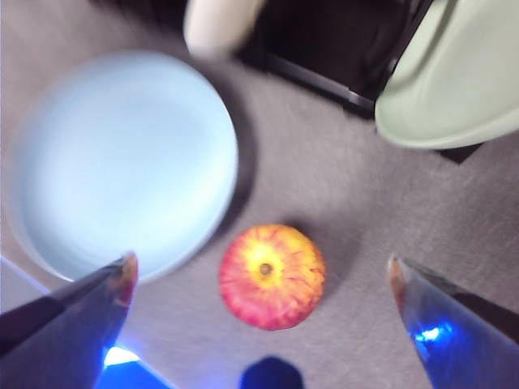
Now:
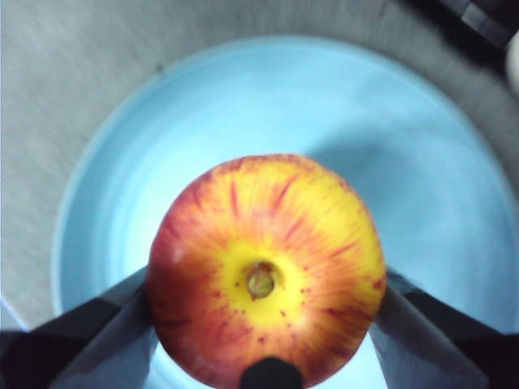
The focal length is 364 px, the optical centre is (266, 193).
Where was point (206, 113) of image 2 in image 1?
[86, 113]
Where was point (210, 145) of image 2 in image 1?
[90, 128]
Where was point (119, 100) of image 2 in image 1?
[39, 120]
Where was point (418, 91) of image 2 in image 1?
[178, 72]
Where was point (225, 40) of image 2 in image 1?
[91, 77]
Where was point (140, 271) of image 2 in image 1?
on the gripper
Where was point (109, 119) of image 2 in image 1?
[35, 131]
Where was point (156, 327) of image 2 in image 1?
on the gripper
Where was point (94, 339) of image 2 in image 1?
on the gripper
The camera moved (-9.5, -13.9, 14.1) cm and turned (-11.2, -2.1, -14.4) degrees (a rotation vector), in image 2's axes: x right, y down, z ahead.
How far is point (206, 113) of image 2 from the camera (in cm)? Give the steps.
Same point in image 1: (86, 113)
Lens distortion: small
With the camera's turn undone = (86, 113) rotated by (11.2, 2.1, 14.4) degrees = (125, -8)
Shift in y = -8 - 113 = -121 px
Pixels from centre = -8 - 193 = -201 px
Depth = (focal length · move down - pixels from centre · move ahead) / shift = (364 · (-13.9) - (-201) · 14.1) / (-121) = (-5059.6 - (-2834.1)) / (-121) = -2225.5 / (-121) = 18.4 cm
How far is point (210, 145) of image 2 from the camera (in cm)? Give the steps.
Same point in image 1: (90, 128)
Lens distortion: small
With the camera's turn undone = (90, 128) rotated by (11.2, 2.1, 14.4) degrees = (127, 10)
Shift in y = 10 - 145 = -135 px
Pixels from centre = 10 - 193 = -183 px
Depth = (focal length · move down - pixels from centre · move ahead) / shift = (364 · (-13.9) - (-183) · 14.1) / (-135) = (-5059.6 - (-2580.3)) / (-135) = -2479.3 / (-135) = 18.4 cm
